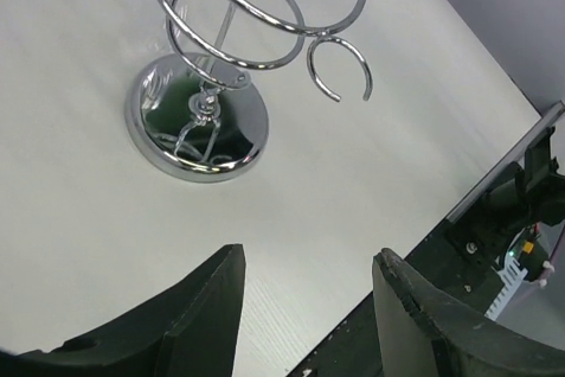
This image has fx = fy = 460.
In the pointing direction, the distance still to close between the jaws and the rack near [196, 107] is 0.293 meters.
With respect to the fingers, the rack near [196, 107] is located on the left.
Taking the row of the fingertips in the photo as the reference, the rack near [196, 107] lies above it.
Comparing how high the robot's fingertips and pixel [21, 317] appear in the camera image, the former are higher.
